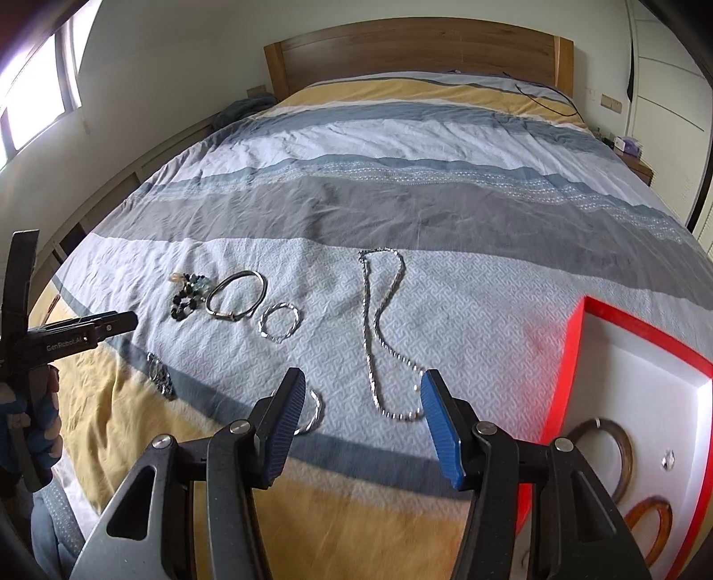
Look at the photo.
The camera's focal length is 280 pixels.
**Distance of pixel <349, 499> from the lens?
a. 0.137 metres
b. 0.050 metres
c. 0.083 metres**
a

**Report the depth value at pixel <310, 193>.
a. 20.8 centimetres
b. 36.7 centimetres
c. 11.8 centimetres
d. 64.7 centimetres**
b

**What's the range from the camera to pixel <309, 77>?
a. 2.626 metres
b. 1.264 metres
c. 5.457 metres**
b

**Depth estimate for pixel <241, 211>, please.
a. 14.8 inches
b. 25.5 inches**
a

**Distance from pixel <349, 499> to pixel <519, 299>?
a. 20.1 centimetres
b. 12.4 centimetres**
a

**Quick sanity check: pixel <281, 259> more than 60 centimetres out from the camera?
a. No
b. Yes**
a

